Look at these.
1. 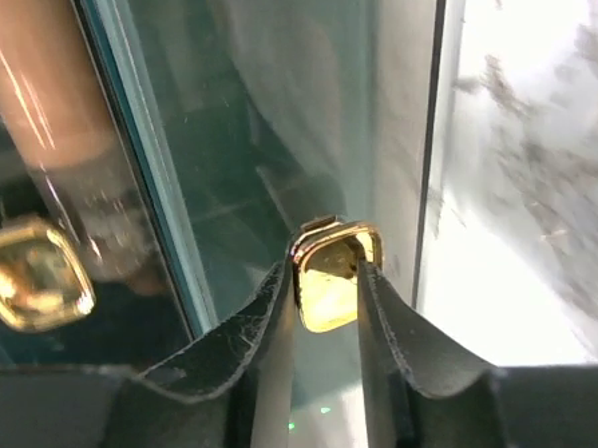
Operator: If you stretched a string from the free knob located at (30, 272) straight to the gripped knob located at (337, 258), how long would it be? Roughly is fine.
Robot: approx 89 millimeters
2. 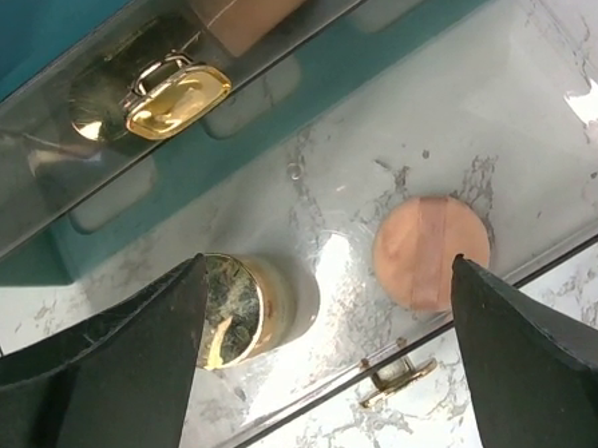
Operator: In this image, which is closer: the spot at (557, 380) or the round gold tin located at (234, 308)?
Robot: the spot at (557, 380)
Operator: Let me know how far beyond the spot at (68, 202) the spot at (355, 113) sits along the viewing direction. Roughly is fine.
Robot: About 49 millimeters.
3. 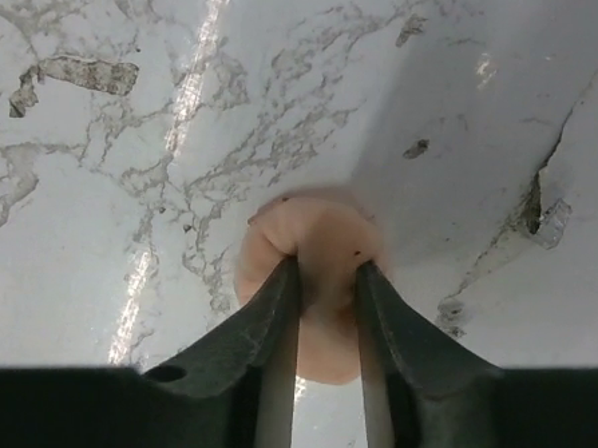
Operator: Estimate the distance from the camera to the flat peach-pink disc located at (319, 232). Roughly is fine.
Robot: About 140 millimeters from the camera.
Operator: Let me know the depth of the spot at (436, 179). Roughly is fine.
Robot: Looks like 134 millimeters.
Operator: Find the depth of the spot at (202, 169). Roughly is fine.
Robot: The spot at (202, 169) sits about 145 millimeters away.
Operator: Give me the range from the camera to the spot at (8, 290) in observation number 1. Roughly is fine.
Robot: I'd estimate 155 millimeters.
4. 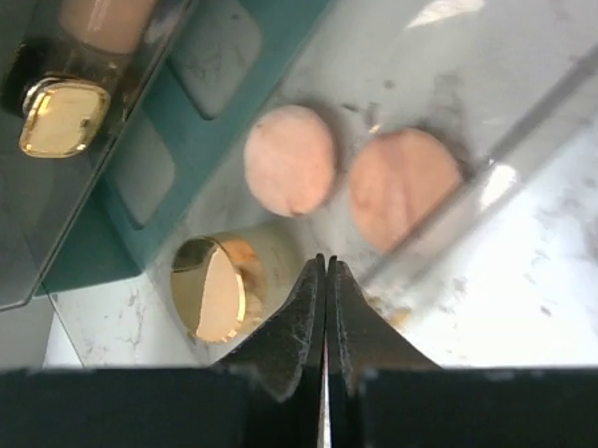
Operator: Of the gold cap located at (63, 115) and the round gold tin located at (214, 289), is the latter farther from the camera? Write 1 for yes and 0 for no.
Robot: 1
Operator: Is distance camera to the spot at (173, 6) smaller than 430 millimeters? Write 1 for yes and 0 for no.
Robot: 1
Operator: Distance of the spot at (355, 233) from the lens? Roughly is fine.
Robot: Close to 272 millimeters.
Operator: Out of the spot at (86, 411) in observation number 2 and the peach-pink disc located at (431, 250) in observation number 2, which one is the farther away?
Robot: The peach-pink disc located at (431, 250) in observation number 2, I'd say.
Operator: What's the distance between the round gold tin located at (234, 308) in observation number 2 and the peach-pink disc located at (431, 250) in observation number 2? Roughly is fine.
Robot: Looks like 100 millimeters.
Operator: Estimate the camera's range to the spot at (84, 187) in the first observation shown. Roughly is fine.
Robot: It's 165 millimeters away.
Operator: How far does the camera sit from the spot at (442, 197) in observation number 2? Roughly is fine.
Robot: Around 276 millimeters.
